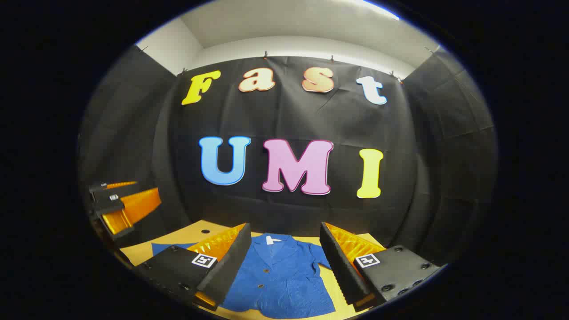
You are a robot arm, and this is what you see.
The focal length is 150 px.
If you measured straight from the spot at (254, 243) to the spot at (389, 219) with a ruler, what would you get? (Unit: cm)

They're about 85.4 cm apart.

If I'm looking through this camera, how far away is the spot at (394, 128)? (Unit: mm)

Close to 737 mm.

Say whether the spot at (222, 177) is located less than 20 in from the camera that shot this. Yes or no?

no

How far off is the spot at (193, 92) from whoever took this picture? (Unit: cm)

Estimated at 80.1 cm.

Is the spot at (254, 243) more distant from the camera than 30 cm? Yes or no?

yes

